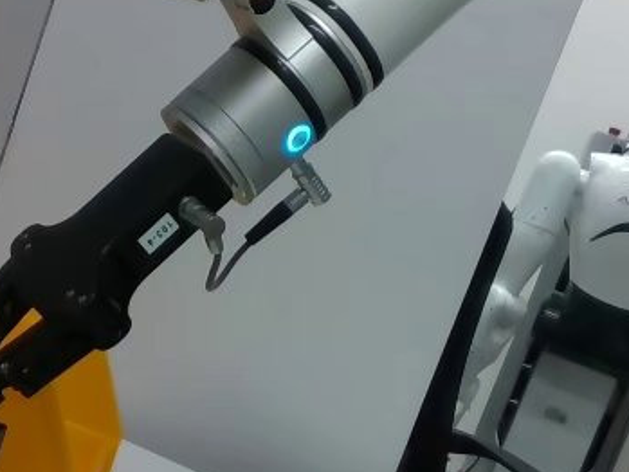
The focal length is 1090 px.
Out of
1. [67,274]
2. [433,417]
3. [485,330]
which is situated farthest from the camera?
[485,330]

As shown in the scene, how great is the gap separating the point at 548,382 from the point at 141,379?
5.740 feet

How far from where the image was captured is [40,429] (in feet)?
1.782

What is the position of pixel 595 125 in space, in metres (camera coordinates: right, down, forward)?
(0.650, -0.257, 2.647)

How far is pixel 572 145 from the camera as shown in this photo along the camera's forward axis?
265.7 centimetres

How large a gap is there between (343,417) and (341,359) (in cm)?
4.8

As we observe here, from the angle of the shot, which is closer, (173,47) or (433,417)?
(173,47)

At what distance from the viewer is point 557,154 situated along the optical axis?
92.94 inches

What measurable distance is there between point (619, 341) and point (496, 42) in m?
1.631

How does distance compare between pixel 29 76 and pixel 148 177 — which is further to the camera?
pixel 29 76

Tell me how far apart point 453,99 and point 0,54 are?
1.157ft

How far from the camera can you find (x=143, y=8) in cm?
88.1

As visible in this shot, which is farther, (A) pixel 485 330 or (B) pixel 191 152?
(A) pixel 485 330

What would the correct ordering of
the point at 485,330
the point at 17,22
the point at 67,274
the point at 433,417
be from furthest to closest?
the point at 485,330 → the point at 433,417 → the point at 17,22 → the point at 67,274

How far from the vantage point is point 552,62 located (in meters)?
0.866

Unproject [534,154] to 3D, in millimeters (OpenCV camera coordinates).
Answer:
(516, -193, 2665)

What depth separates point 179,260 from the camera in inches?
35.28

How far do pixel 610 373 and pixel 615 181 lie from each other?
0.428 meters

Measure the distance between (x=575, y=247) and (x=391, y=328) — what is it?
1565mm

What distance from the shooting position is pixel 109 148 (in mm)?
891

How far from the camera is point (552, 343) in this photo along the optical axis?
2.439 m

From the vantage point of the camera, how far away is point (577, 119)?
265.3cm

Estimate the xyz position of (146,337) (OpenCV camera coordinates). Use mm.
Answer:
(-139, 85, 902)
